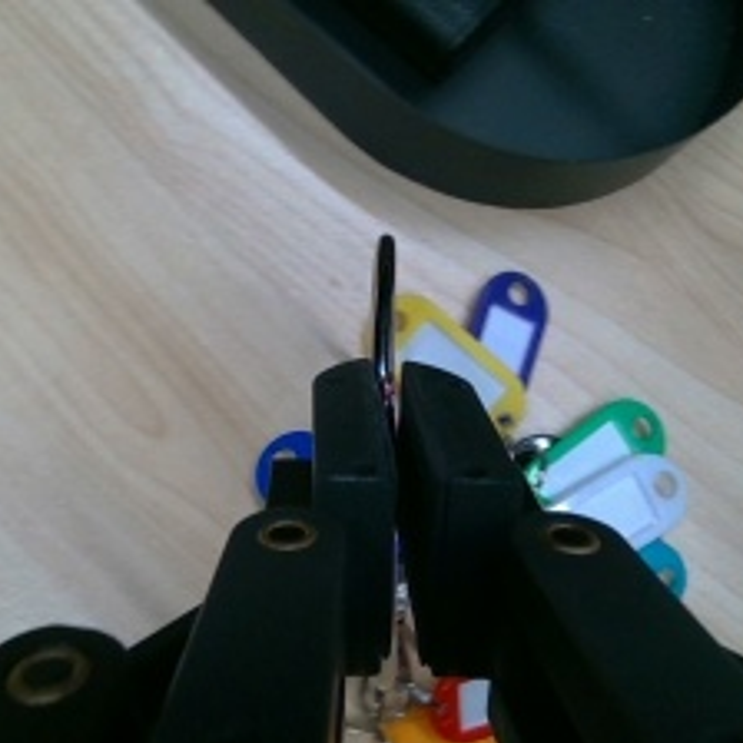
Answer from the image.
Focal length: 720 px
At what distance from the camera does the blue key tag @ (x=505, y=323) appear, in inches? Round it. About 8 in
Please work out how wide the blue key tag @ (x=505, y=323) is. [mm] About 19 mm
